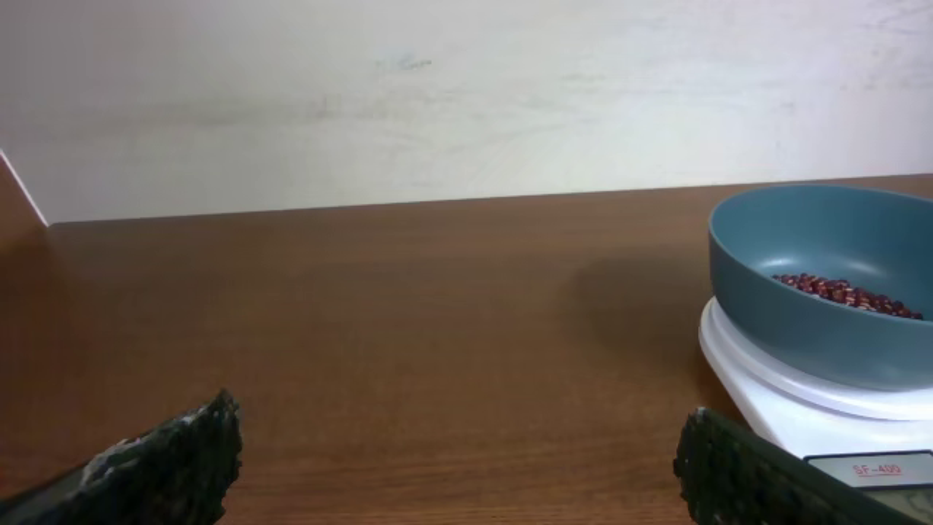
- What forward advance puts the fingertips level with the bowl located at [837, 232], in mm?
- 251mm
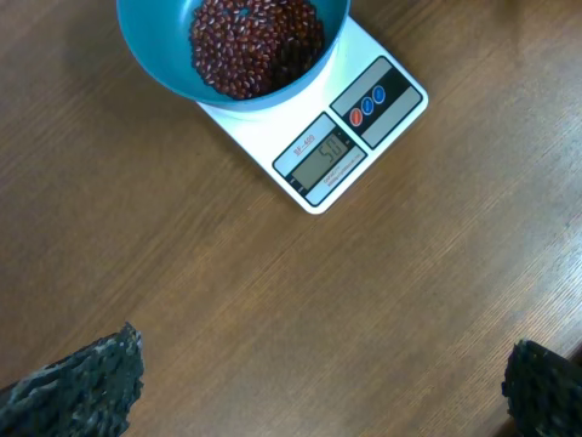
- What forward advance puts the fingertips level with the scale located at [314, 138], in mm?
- 275mm
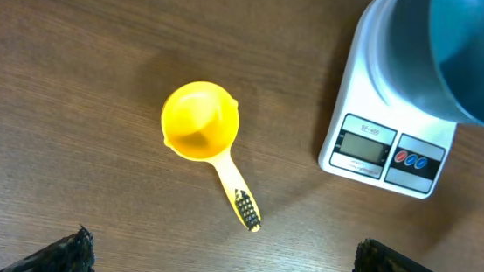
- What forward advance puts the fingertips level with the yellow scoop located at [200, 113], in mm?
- 169mm
